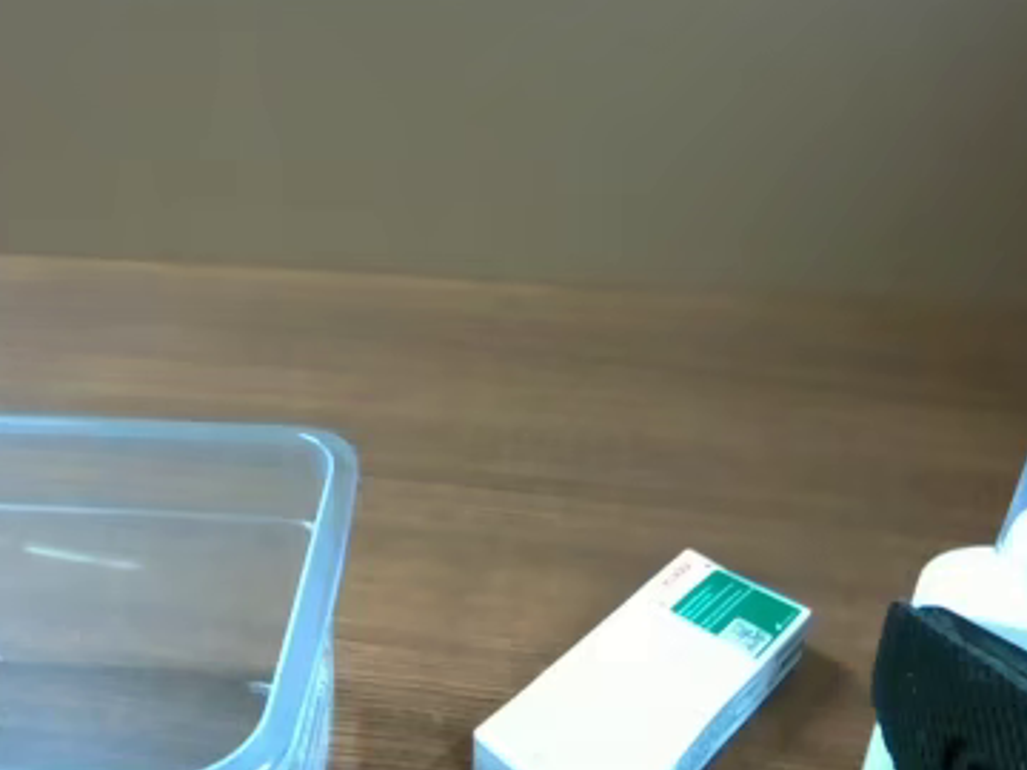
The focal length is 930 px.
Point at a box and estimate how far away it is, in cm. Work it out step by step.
Pixel: (600, 740)
Endpoints: (588, 633), (701, 765)
Size in the image = sqrt((701 - 588)^2 + (765 - 633)^2) = 174 px
Physical size: about 5.2 cm
Depth = focal length * physical size / size in the image = 930 * 5.2 / 174 = 27.8 cm
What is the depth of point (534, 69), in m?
0.577
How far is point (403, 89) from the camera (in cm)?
59.2
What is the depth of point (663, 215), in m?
0.609
